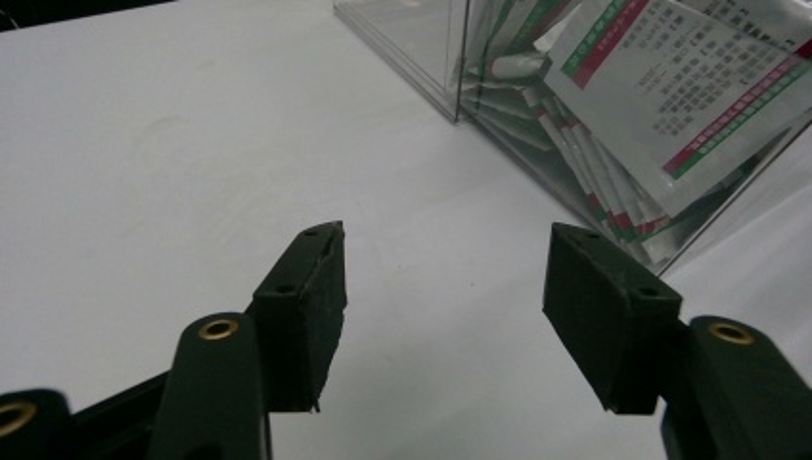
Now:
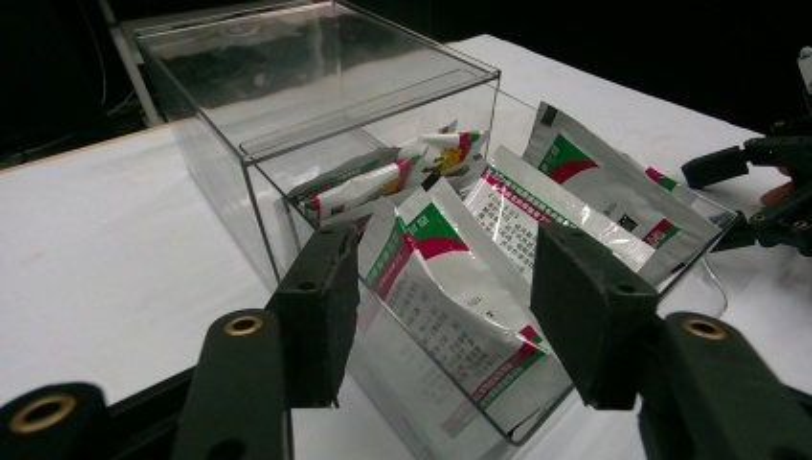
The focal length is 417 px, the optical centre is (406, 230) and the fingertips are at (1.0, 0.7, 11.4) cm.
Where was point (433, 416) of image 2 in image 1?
[657, 157]
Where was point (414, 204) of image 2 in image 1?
out of view
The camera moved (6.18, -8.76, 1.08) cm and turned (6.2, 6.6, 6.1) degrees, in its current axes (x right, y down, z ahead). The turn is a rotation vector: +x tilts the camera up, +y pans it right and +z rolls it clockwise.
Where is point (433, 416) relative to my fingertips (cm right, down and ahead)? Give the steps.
Match in image 1: (657, 157)
Lens distortion: small
With the camera's turn undone = (657, 157) rotated by (-6.2, -6.6, -6.1) degrees = (586, 184)
Shift in y = 184 − 416 = -232 px
Pixels from centre = 184 − 230 = -46 px
Depth = (focal length × move down − pixels from centre × move ahead) ÷ shift = (417 × (-8.76) − (-46) × 1.08) ÷ (-232) = (-3652.92 − (-49.68)) ÷ (-232) = -3603.24 ÷ (-232) = 15.5 cm
Right of the camera = (x − centre x) × depth ÷ focal length = (433 − 406) × 15.5 ÷ 417 = 1.0 cm
Down from the camera = (y − centre y) × depth ÷ focal length = (416 − 230) × 15.5 ÷ 417 = 6.9 cm
Offset = (right, down, depth) − fingertips = (1.0, 6.9, 15.5) − (1.0, 0.7, 11.4) = (0.0, 6.2, 4.1) cm
Between the fingers? no
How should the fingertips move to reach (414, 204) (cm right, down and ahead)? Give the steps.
Match in image 1: out of view, so can't triangulate
Depth ≈ 16.4 cm
Right of the camera = (x − centre x) × depth ÷ focal length = (414 − 406) × 16.4 ÷ 417 = 0.3 cm
Down from the camera = (y − centre y) × depth ÷ focal length = (204 − 230) × 16.4 ÷ 417 = -1.0 cm
Offset = (right, down, depth) − fingertips = (0.3, -1.0, 16.4) − (1.0, 0.7, 11.4) = (-0.7, -1.7, 5.0) cm
Between the fingers? no
